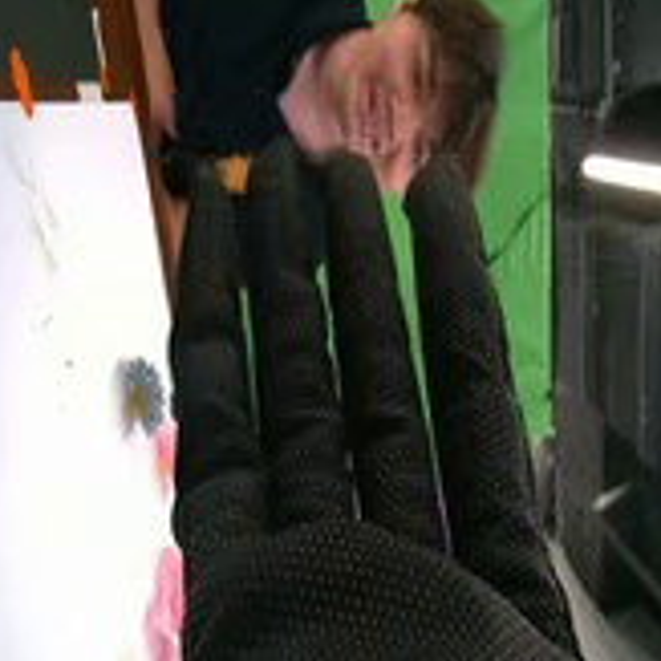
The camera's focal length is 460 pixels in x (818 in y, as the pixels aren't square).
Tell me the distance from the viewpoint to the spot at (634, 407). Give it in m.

Approx. 2.444 m.

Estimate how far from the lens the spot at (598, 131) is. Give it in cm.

Approx. 250.4 cm.

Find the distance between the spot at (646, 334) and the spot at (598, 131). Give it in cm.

Approx. 68.4 cm.

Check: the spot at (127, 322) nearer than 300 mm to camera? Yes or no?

No.

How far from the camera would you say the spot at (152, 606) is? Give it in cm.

Approx. 33.8 cm.

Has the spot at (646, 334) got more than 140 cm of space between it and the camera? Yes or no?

Yes.

